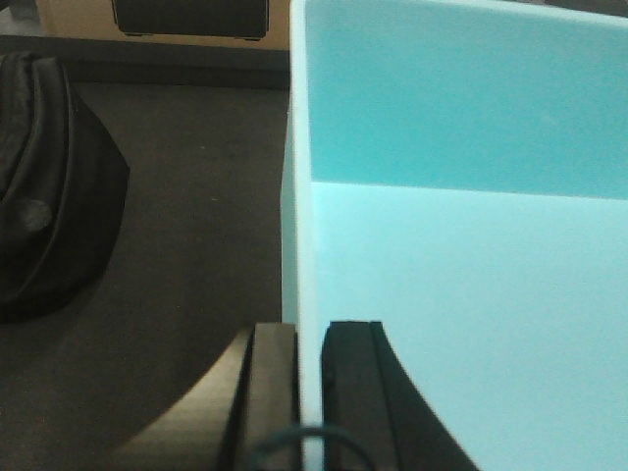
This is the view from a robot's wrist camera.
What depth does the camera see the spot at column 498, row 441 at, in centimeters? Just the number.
20.7
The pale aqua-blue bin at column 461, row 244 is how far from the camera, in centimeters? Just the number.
23.1
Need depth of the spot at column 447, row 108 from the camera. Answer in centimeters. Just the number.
21.4
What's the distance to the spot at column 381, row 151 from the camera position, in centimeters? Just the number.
23.0
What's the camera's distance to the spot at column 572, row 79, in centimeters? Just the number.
21.7
